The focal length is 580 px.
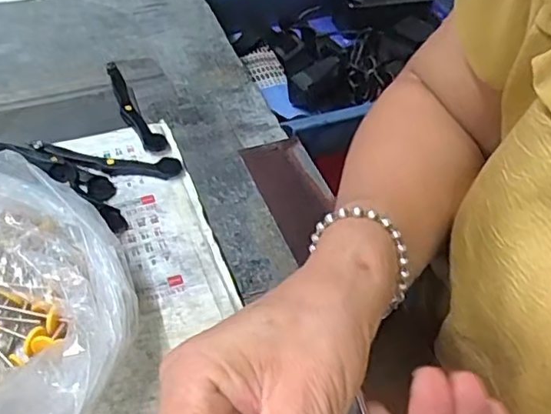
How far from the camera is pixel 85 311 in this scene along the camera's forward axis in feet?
0.923

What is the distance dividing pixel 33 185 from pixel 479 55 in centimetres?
24.8

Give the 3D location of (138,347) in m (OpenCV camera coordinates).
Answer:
(-0.079, 0.080, 0.323)

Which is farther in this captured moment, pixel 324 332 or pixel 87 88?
pixel 87 88

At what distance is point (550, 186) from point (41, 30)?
439mm

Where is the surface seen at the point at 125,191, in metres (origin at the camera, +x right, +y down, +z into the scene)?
(-0.105, -0.010, 0.399)

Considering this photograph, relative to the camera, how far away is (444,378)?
0.763 ft

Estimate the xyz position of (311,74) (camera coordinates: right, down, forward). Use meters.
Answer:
(0.041, -0.158, 0.718)

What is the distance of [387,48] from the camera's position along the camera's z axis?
76.8 cm

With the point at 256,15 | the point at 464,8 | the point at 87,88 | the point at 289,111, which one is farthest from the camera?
the point at 256,15

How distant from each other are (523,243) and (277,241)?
174mm

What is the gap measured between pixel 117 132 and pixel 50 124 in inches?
2.14

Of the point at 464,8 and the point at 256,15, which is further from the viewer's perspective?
the point at 256,15

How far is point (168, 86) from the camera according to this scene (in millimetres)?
481

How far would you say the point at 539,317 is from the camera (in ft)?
0.774

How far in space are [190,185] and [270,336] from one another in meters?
0.211

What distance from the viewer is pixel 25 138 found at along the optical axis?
1.367 feet

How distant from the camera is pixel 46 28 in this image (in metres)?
0.512

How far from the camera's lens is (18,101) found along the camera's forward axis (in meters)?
0.452

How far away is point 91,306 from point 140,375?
54 mm

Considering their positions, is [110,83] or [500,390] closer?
[500,390]

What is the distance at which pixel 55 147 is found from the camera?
0.414 metres

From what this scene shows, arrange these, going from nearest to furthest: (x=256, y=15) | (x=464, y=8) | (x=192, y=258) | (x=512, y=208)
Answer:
(x=512, y=208) → (x=464, y=8) → (x=192, y=258) → (x=256, y=15)
